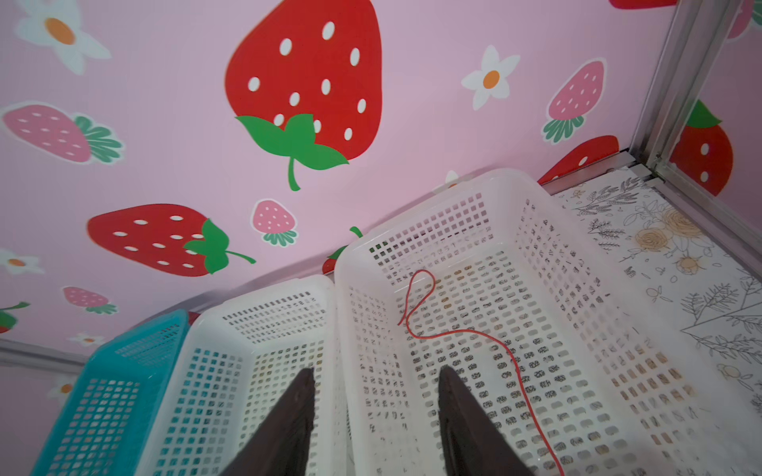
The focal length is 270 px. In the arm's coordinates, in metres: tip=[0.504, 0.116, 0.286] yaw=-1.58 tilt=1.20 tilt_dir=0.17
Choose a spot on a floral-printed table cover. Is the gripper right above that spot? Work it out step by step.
Floral-printed table cover: pixel (647, 229)
Spot straight below the gripper: (480, 439)
Error right in the image ≈ 0.240 m
Error up in the image ≈ 0.184 m
Image right, in the arm's axes = (cos(yaw), sin(yaw)) = (cos(-1.58), sin(-1.58)) = (-0.009, -1.000)
Image up, in the arm's axes = (-sin(yaw), cos(yaw)) = (1.000, -0.009)
Move = error right × image right + error up × image up = 0.240 × (-0.009, -1.000) + 0.184 × (1.000, -0.009) = (0.182, -0.242) m
New position = tip + move = (0.504, 0.116) + (0.182, -0.242) = (0.686, -0.126) m
Length of the move = √(0.182² + (-0.242)²) = 0.303 m
Lined up (within 0.02 m)? 0.303 ≥ 0.02, so no
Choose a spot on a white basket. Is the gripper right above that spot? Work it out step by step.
White basket: pixel (631, 402)
Spot straight below the gripper: (480, 439)
Error right in the image ≈ 0.137 m
Error up in the image ≈ 0.019 m
Image right, in the arm's axes = (cos(yaw), sin(yaw)) = (cos(-1.58), sin(-1.58)) = (-0.009, -1.000)
Image up, in the arm's axes = (-sin(yaw), cos(yaw)) = (1.000, -0.009)
Move = error right × image right + error up × image up = 0.137 × (-0.009, -1.000) + 0.019 × (1.000, -0.009) = (0.018, -0.137) m
New position = tip + move = (0.504, 0.116) + (0.018, -0.137) = (0.522, -0.021) m
Length of the move = √(0.018² + (-0.137)²) = 0.138 m
Lined up (within 0.02 m)? 0.138 ≥ 0.02, so no
